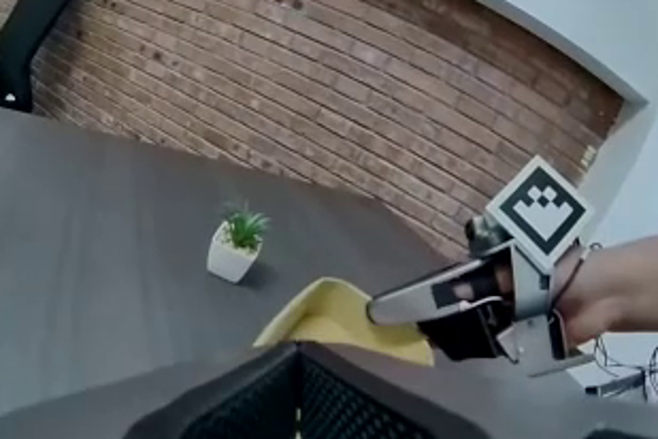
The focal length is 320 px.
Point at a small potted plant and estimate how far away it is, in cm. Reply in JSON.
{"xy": [235, 248], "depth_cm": 35.0}
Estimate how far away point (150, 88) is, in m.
1.194
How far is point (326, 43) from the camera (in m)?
0.967
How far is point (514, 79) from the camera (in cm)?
81.6
